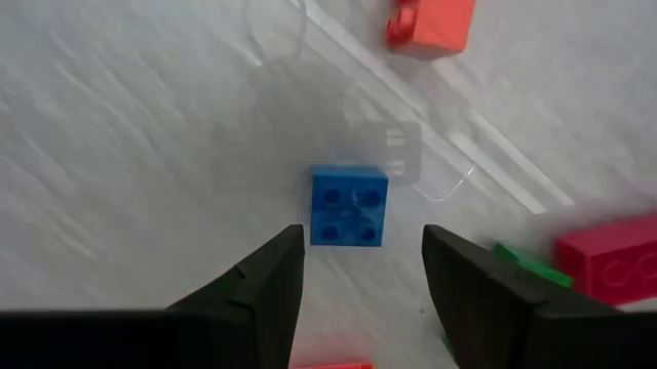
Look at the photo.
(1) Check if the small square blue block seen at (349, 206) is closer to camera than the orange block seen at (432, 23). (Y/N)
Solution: N
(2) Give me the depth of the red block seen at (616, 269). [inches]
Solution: 6.1 inches
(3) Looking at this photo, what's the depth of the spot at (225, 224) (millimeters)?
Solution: 165 millimeters
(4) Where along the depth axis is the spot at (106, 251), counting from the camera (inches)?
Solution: 6.5 inches
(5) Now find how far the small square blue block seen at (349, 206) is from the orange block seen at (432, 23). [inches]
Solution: 3.1 inches
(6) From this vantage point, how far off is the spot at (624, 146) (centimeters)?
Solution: 16.5 centimeters
